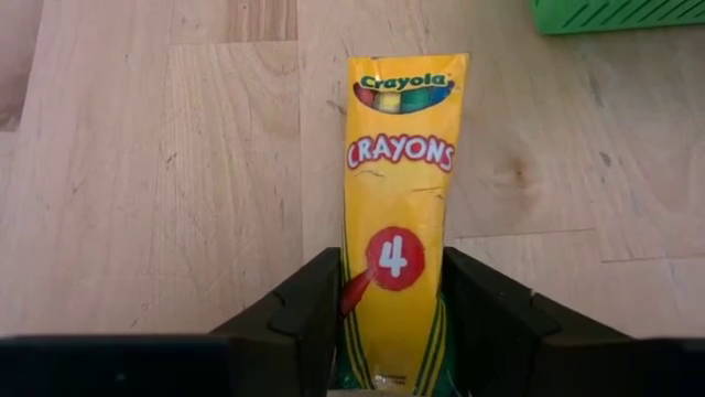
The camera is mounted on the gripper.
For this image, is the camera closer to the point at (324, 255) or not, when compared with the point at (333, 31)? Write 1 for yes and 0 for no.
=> 1
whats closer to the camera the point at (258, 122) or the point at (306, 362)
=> the point at (306, 362)
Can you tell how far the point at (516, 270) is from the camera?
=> 108 millimetres
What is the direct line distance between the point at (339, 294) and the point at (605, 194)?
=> 93 millimetres
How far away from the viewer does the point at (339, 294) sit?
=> 87 millimetres
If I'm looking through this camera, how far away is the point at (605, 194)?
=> 115 millimetres
